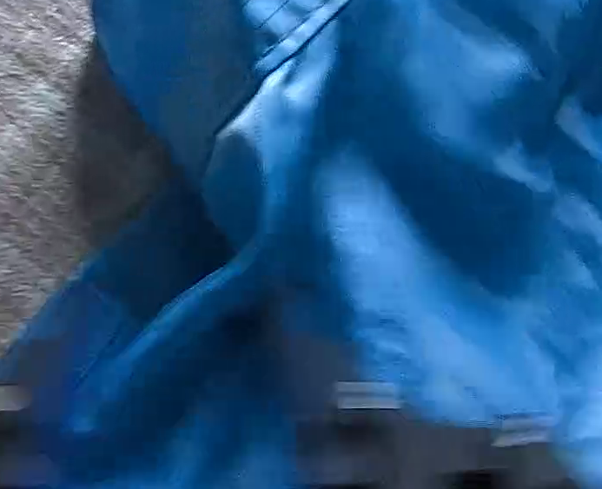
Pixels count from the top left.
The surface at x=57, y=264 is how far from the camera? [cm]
14.1 cm
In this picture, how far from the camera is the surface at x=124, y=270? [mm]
145 mm
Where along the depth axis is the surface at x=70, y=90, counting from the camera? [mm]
142 mm
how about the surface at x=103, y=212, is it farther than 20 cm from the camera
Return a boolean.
False
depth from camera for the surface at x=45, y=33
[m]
0.139 m
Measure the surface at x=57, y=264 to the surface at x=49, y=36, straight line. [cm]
7.0 cm
